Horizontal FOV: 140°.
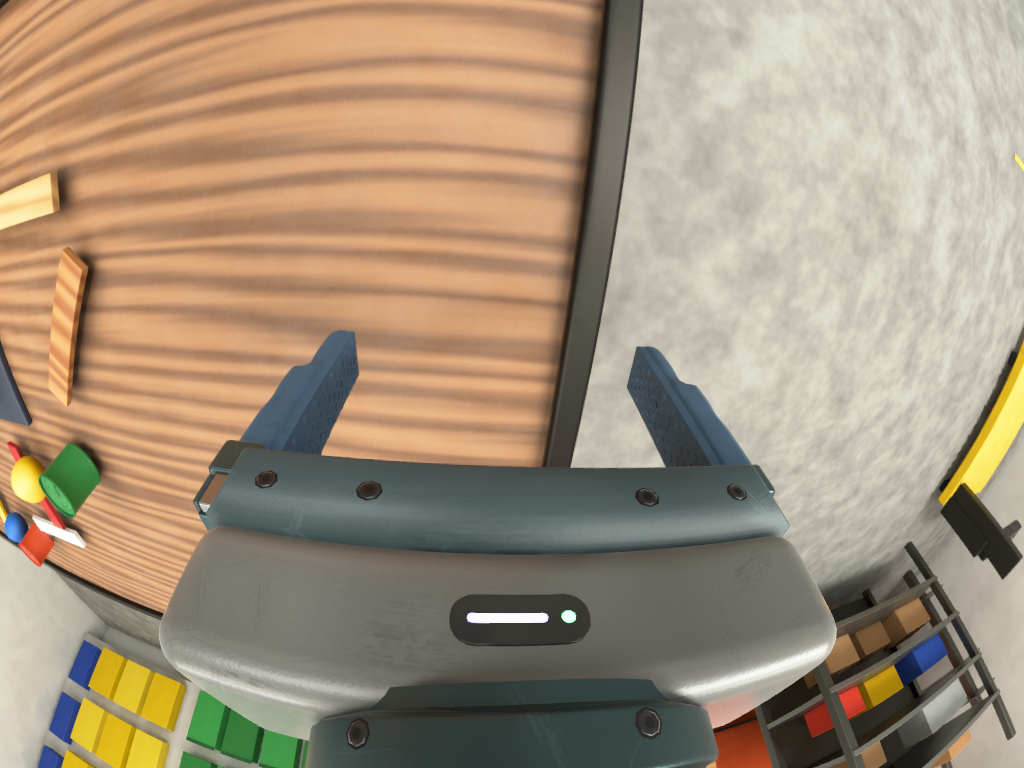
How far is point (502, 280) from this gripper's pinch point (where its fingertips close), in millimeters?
78

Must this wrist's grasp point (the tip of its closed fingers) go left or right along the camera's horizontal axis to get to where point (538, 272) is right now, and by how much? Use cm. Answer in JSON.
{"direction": "right", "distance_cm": 2.1}

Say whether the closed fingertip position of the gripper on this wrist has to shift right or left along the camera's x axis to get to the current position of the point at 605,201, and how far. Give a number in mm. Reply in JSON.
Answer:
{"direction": "right", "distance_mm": 53}

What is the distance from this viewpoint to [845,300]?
1.13 m

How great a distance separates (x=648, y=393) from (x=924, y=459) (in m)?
3.01

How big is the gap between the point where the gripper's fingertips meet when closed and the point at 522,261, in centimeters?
8.1

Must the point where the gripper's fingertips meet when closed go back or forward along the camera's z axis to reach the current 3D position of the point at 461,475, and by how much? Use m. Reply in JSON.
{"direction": "back", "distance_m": 0.089}

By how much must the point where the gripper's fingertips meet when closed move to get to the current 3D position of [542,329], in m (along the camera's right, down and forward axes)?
(0.024, -0.022, 0.079)

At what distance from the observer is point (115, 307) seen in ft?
0.69

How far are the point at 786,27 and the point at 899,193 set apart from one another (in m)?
0.72

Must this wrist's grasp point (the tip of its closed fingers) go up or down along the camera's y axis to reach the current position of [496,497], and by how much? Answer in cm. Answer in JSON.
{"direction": "down", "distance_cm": 2.9}

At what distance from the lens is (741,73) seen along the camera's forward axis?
776 millimetres

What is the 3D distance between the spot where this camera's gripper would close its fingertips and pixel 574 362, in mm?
88

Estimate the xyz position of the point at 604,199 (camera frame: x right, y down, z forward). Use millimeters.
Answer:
(46, -93, 192)

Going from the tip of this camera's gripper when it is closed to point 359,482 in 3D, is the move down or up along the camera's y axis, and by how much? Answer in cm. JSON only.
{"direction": "down", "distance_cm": 2.7}

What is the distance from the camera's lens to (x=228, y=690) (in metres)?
0.04

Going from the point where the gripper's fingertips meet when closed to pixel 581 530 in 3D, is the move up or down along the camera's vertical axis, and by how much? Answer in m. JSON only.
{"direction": "down", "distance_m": 0.034}

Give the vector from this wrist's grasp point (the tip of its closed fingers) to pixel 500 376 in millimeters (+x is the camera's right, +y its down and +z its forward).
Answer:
(-1, 5, 94)

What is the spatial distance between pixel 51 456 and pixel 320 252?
497 mm

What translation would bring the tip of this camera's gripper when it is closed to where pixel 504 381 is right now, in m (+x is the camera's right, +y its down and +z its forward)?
(0.002, 0.008, 0.096)
